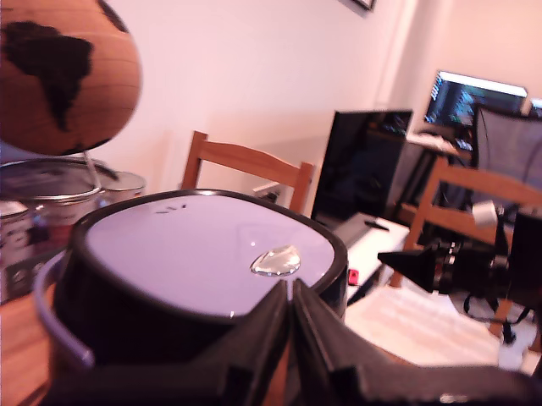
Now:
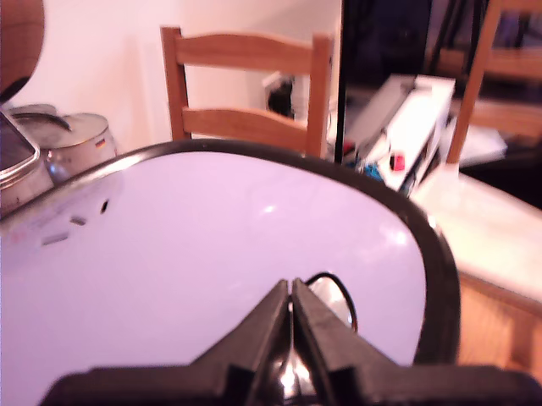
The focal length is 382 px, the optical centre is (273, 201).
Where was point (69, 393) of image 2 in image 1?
on the gripper
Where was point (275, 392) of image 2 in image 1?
on the gripper
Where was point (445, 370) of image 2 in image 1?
on the gripper
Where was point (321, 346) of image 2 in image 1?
on the gripper
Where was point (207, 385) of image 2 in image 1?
on the gripper
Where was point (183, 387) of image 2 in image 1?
on the gripper
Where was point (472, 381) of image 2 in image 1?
on the gripper
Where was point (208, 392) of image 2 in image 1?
on the gripper
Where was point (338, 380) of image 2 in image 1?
on the gripper
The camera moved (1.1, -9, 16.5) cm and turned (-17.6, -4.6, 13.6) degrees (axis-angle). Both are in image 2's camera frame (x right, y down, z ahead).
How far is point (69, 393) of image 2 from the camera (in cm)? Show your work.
In image 1: it moves with the camera, so can't triangulate
Depth by eye ≈ 5.4 cm
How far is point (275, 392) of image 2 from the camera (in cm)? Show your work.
In image 1: it moves with the camera, so can't triangulate
Depth by eye ≈ 9.8 cm
